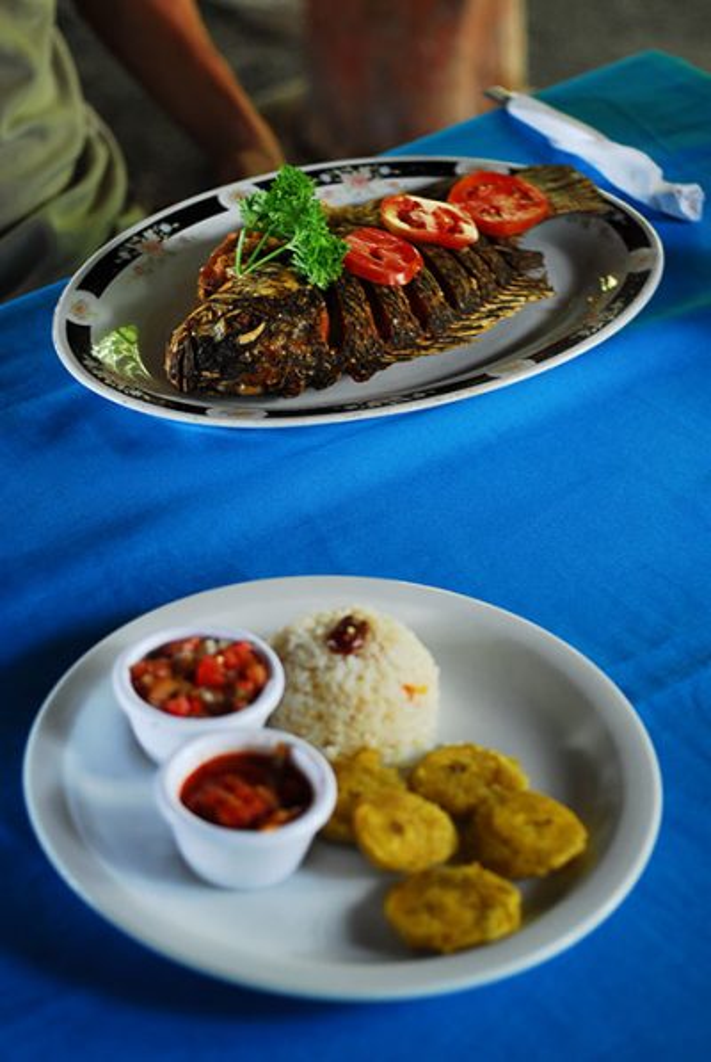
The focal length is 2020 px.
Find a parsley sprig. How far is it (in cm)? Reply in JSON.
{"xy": [290, 230], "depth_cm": 115.6}
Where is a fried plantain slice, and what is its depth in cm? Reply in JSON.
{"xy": [454, 908], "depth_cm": 79.7}
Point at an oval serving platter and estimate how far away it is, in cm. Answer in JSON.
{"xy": [507, 354], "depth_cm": 117.2}
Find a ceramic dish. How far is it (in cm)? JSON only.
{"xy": [335, 881], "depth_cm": 83.5}
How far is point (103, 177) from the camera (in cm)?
159.5
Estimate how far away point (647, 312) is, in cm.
119.0
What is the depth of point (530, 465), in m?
1.072
